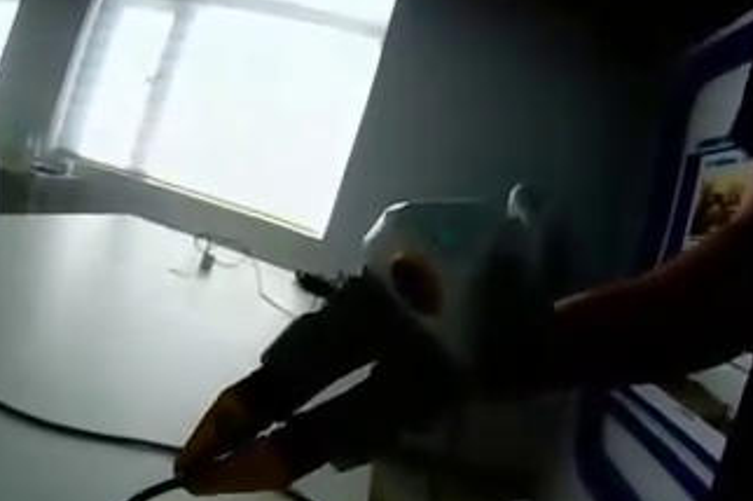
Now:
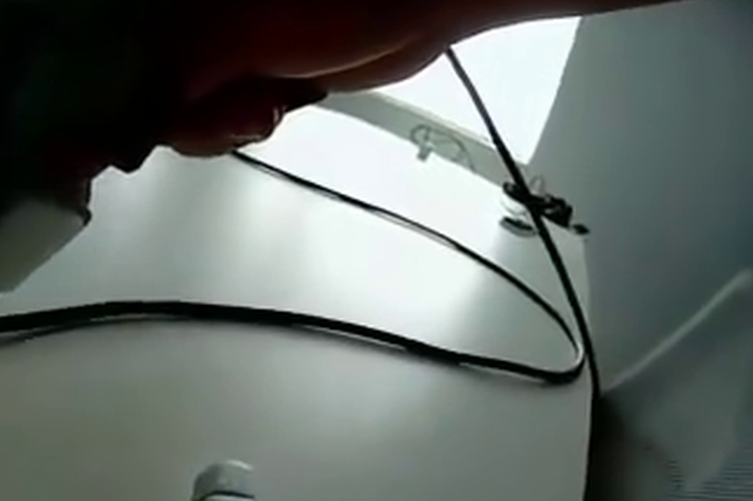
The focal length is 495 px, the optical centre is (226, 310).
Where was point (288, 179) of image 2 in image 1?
[31, 420]
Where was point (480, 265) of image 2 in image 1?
hidden
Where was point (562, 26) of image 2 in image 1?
[352, 96]
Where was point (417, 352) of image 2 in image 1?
out of view
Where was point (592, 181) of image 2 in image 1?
hidden
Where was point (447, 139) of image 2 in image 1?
[237, 224]
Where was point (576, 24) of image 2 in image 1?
[367, 93]
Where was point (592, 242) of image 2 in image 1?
hidden
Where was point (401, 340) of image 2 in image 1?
out of view
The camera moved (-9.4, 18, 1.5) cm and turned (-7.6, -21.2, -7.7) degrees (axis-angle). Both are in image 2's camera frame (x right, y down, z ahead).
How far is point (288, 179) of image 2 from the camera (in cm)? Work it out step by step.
Same point in image 1: (31, 420)
Lens distortion: too large to triangulate
Estimated depth ≈ 53.9 cm
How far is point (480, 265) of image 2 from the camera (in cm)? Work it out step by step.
Same point in image 1: hidden, so can't triangulate
Estimated depth ≈ 48.8 cm
